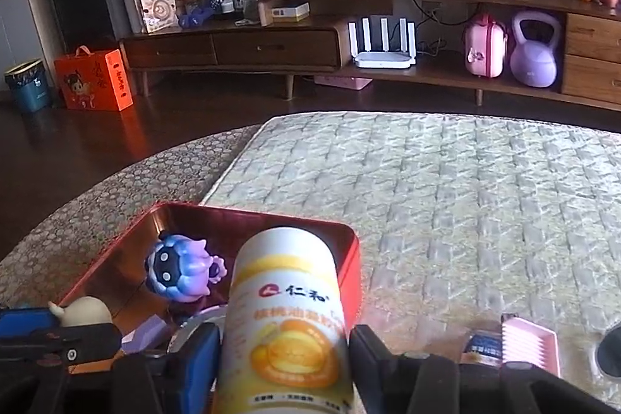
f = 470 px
Query: Suppose the image is mirrored so that its top and bottom trade places. Is the blue-purple round toy then on the left or right side?
Result: left
Query: If the small packet at (481,346) and the beige horned figurine swapped places, which way would the beige horned figurine have to move across the image, left or right?
Result: right
Query: Which way, left or right in the image, would the small packet at (481,346) be shoved if the beige horned figurine were pushed straight into it?
Result: right
Query: Which wording, farther from or closer to, turns 'the blue-purple round toy is ___ the lens than the beige horned figurine' into an incorrect statement?
Result: closer to
